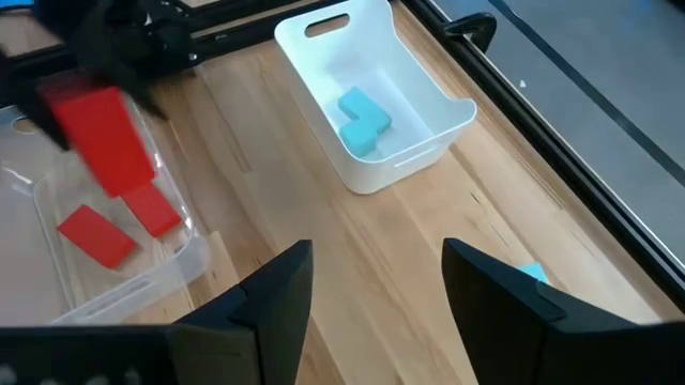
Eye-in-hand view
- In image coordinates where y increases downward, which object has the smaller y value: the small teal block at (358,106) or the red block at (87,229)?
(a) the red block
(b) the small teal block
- b
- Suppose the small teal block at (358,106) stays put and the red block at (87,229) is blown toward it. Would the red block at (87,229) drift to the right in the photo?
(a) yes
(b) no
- a
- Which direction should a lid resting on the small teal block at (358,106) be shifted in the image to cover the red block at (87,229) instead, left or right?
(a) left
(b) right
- a
